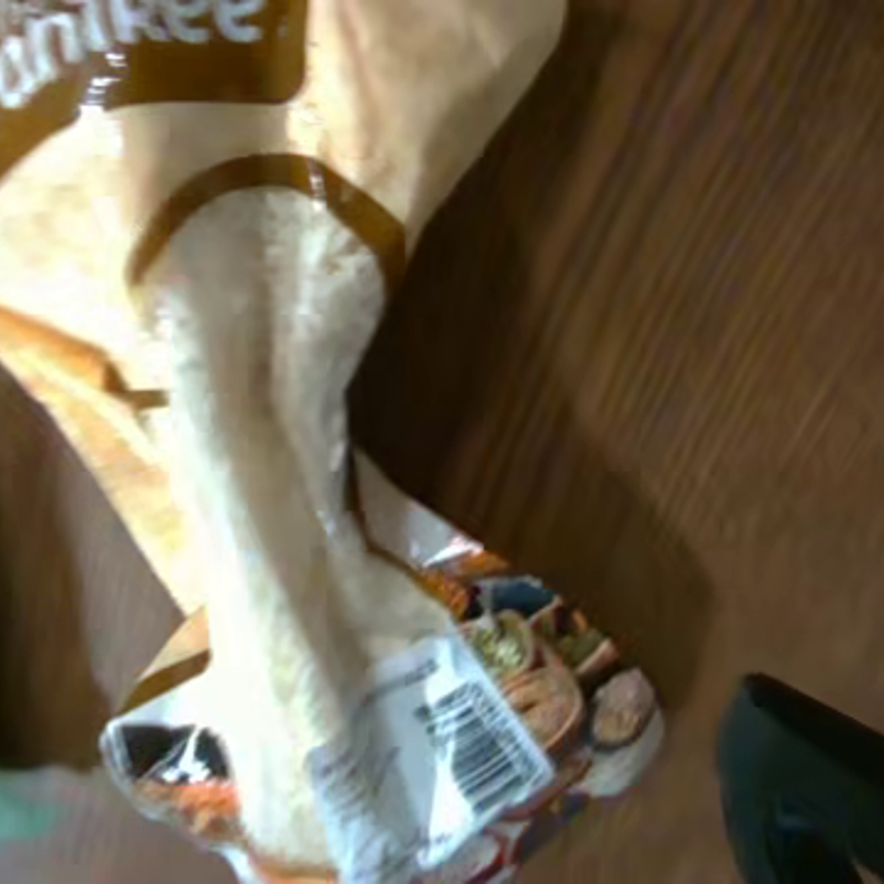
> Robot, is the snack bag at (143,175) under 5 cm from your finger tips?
no
